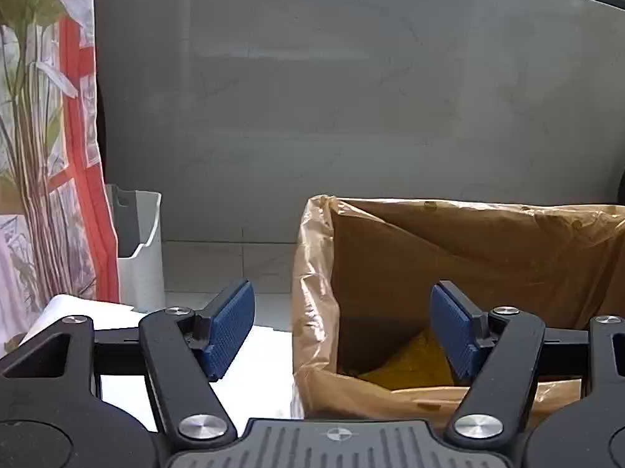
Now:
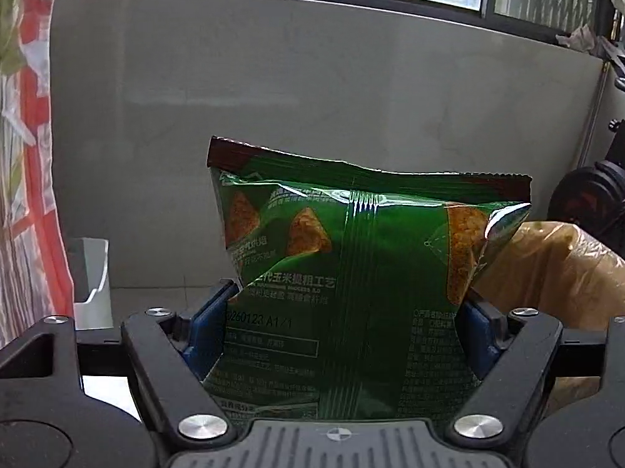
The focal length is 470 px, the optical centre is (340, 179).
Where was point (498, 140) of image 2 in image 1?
[573, 109]
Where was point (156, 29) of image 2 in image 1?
out of view
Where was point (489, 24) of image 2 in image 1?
out of view
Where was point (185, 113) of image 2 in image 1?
[248, 66]
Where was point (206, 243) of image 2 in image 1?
[266, 199]
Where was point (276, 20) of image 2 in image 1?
out of view
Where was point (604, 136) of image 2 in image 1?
out of view
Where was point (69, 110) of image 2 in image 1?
[128, 61]
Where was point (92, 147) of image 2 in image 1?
[152, 99]
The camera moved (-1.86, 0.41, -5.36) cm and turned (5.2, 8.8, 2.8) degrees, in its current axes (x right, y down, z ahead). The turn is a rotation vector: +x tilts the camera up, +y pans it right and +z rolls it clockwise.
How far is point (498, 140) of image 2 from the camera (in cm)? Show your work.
In image 1: (573, 109)
Lens distortion: too large to triangulate
Depth ≈ 180.2 cm
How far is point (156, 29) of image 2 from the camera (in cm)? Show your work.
In image 1: out of view, so can't triangulate
Depth ≈ 125.2 cm
